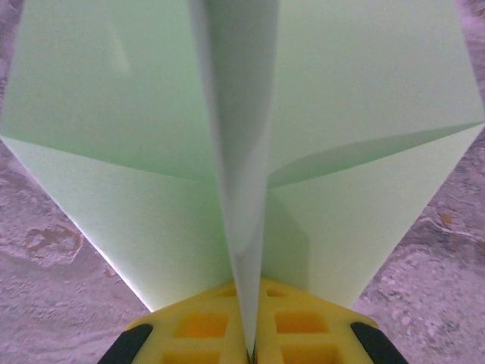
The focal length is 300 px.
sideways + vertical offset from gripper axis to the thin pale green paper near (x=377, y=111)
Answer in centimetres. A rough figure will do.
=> Go 4cm right and 5cm up.
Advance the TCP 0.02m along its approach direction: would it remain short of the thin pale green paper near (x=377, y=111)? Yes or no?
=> yes
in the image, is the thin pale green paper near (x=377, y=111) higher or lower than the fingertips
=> In the image, the thin pale green paper near (x=377, y=111) appears higher than the fingertips.
